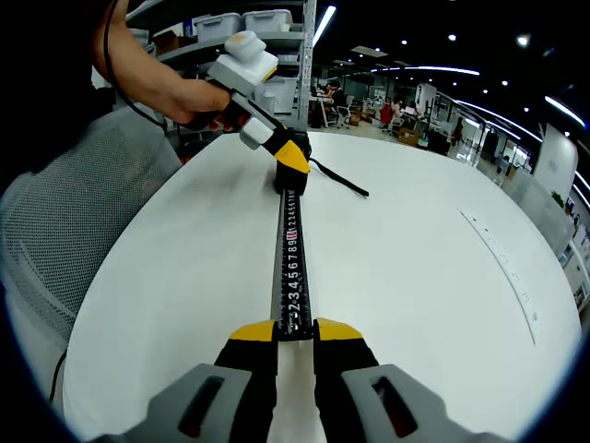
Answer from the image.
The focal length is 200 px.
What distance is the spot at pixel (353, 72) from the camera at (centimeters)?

447.0 cm or so.

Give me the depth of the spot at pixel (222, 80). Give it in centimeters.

That's 17.3 cm.

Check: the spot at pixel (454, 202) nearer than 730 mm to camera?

yes

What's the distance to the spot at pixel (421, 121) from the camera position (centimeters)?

Its depth is about 394.8 cm.

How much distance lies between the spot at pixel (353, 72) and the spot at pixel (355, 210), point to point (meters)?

About 6.576 m, straight-line.

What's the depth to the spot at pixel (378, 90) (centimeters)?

Around 465.5 cm.

